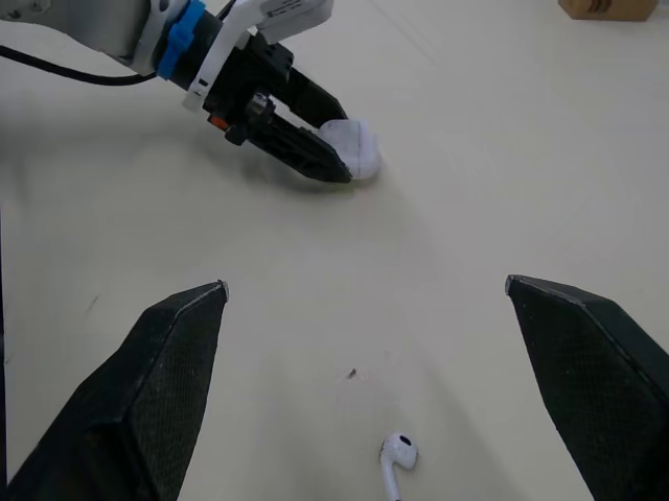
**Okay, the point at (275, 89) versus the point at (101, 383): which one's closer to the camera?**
point at (101, 383)

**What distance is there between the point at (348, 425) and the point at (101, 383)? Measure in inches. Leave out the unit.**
6.1

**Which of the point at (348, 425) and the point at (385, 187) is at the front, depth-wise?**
point at (348, 425)

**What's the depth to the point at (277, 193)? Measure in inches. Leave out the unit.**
11.2

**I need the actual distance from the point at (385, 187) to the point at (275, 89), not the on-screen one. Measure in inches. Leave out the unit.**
4.0

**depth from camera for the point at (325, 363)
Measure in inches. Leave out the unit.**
8.4

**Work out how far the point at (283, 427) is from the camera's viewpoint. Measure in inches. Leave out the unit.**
7.4

